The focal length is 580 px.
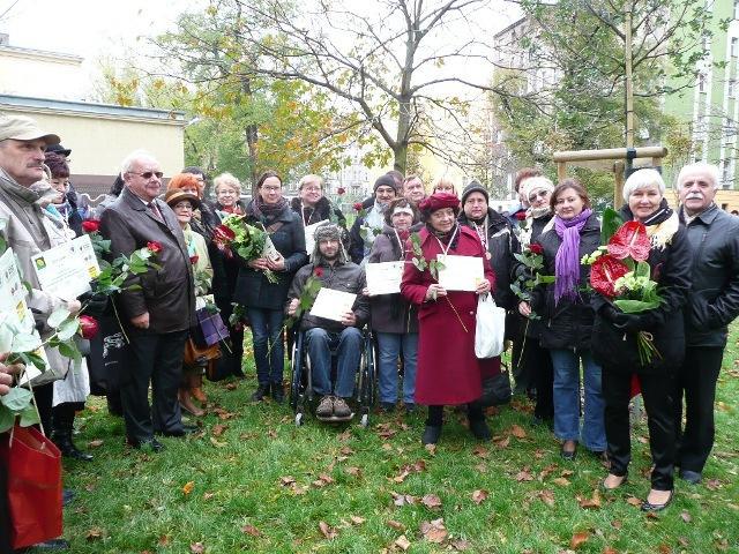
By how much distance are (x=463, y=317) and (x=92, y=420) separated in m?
3.56

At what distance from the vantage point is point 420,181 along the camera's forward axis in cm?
633

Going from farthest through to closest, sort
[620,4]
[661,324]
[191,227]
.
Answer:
[620,4], [191,227], [661,324]

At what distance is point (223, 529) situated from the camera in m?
3.62

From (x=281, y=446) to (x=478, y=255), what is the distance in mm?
2246

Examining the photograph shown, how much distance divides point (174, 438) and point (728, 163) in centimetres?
3354

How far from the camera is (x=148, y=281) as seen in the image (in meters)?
4.40

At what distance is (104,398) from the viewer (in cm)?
612

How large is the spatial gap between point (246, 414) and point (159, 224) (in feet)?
6.65

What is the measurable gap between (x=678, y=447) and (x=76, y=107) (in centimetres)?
1633

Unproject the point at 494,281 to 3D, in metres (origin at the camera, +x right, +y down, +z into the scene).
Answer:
(1.06, 0.03, 4.96)

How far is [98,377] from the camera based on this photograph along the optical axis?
4.38 metres

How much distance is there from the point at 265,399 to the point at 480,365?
2.30 meters

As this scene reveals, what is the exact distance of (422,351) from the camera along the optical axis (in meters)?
4.79

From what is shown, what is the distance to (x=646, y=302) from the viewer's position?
3492mm

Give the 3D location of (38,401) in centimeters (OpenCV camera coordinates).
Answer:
(-192, 72, 339)

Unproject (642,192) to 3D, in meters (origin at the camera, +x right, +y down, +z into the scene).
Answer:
(1.79, -0.56, 3.83)

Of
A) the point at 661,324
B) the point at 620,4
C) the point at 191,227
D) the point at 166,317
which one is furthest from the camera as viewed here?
the point at 620,4

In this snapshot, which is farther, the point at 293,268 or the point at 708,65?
the point at 708,65

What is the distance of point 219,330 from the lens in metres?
5.50

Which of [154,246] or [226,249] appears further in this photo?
[226,249]

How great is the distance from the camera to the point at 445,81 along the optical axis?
421 inches

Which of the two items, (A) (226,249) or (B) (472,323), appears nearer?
(B) (472,323)
